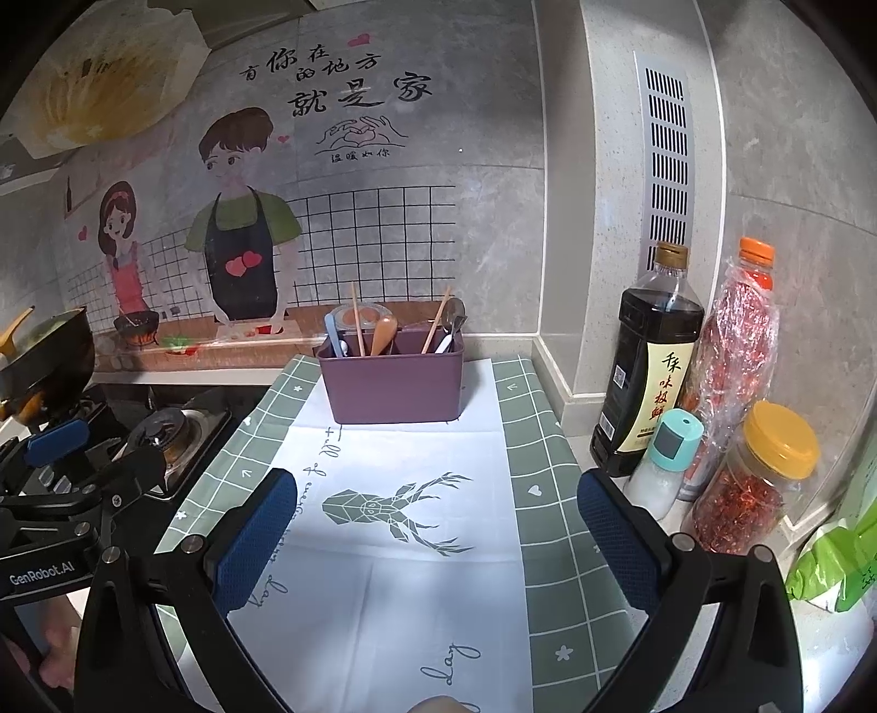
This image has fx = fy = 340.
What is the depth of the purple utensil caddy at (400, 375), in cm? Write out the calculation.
Actual span ~ 18.0 cm
Edges: (323, 378), (462, 373)
Span in pixels = sqrt((462 - 323)**2 + (378 - 373)**2) = 139 px
Distance = focal length * actual span / span in pixels = 340 * 18.0 / 139 = 44.0 cm
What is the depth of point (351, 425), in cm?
45.5
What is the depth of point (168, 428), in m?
0.39
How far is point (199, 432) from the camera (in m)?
0.42
